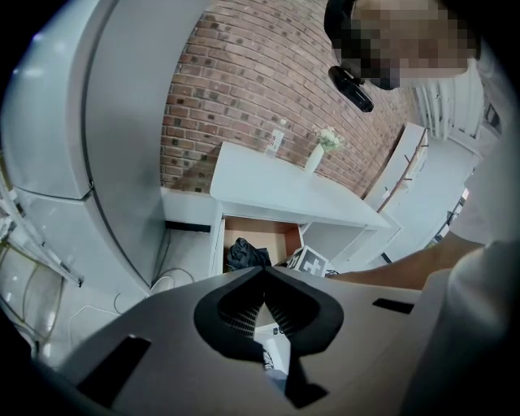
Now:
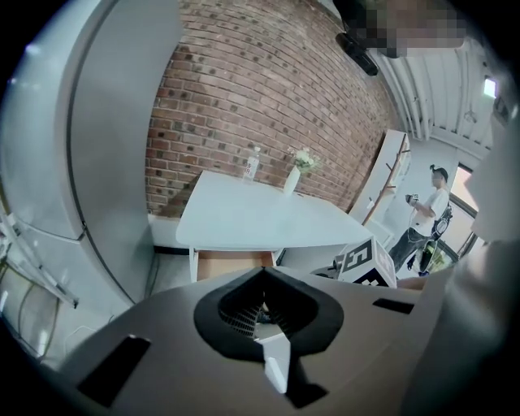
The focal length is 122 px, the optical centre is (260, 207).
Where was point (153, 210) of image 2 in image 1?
[167, 183]
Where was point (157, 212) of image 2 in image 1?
[170, 185]
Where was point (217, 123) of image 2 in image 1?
[241, 92]
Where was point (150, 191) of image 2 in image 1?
[165, 162]
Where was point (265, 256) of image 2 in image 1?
[289, 230]
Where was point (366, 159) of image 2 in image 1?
[385, 149]
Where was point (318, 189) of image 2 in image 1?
[336, 173]
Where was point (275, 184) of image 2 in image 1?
[296, 163]
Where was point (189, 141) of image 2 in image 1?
[211, 109]
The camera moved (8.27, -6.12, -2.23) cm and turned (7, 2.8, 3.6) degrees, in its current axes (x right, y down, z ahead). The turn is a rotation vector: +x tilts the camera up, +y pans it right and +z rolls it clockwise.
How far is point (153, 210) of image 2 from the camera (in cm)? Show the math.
Match in image 1: (167, 183)
Lens distortion: too large to triangulate
Depth by eye ~ 70.9 cm
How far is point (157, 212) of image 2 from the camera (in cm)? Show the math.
Match in image 1: (170, 185)
Lens distortion: too large to triangulate
Depth by eye ~ 72.5 cm
